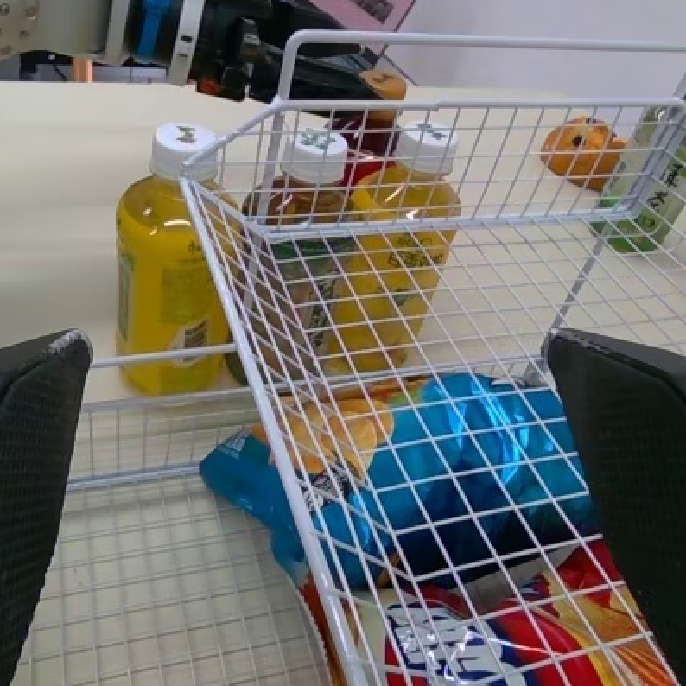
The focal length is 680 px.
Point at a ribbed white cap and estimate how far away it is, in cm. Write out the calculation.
Pixel: (427, 146)
Opposite edges: (398, 142), (456, 153)
Size in the image = √((456 − 398)² + (153 − 142)²) = 59 px
Physical size ≈ 2.8 cm
Distance = focal length × physical size ÷ size in the image = 680 × 2.8 ÷ 59 = 32.3 cm
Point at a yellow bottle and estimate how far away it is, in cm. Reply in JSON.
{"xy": [170, 306], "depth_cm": 32.3}
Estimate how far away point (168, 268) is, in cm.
31.0
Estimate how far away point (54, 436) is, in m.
0.084
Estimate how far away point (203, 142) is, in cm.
28.8
